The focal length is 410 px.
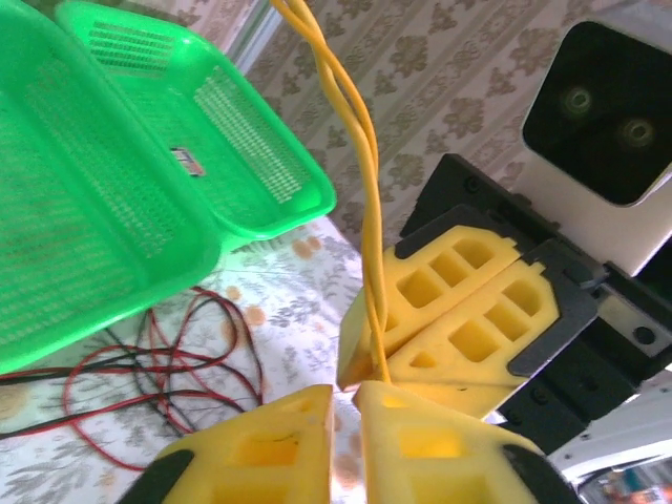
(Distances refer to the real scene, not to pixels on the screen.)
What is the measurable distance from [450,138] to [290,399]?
0.684 metres

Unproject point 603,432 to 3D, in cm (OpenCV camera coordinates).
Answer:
(26.3, 17.9, 40.4)

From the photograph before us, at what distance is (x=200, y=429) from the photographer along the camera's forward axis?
14.96 inches

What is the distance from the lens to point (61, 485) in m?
0.294

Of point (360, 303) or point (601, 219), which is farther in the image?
point (601, 219)

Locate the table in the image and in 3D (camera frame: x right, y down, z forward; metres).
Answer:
(215,371), at (-0.131, 0.125, 0.430)

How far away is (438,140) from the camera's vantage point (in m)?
0.706

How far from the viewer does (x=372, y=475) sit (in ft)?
0.203

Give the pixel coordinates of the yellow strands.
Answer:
[362,158]

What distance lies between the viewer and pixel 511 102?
0.641m

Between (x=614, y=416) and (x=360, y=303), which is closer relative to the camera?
(x=360, y=303)

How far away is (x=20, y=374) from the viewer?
316 mm

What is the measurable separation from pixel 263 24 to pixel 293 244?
43.1cm

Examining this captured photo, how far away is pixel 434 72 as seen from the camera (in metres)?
0.679

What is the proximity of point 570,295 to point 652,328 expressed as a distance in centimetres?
3.7

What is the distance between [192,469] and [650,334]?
5.53 inches

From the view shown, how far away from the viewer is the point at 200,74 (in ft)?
2.197

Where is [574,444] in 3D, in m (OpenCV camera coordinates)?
(0.240, 0.196, 0.412)

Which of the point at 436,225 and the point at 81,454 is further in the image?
the point at 81,454
